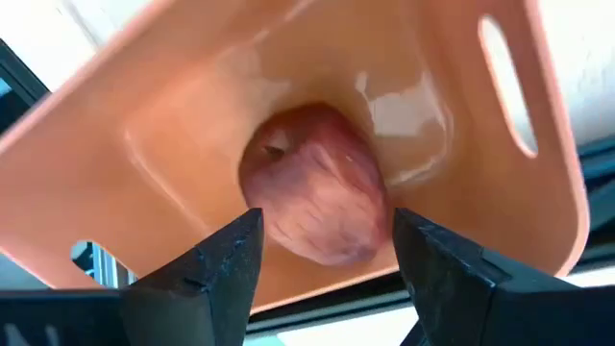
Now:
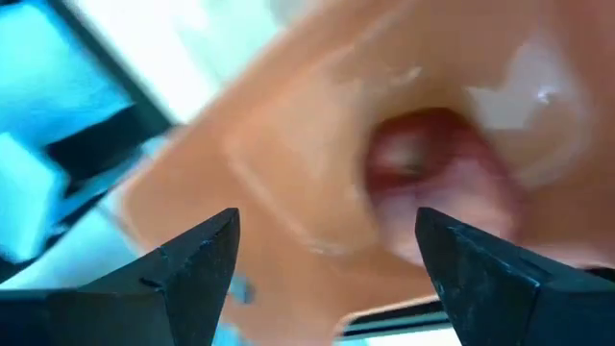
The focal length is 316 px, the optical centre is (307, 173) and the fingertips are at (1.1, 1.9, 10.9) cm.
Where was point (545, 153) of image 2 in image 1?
[422, 161]
